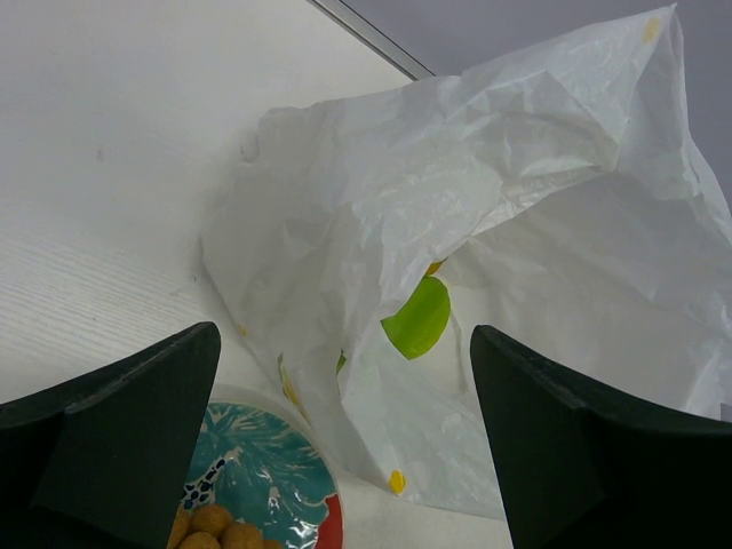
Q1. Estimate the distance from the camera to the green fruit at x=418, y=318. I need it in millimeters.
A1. 405 millimetres.

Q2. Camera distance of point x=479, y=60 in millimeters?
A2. 511 millimetres.

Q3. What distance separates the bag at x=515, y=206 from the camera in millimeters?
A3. 286 millimetres.

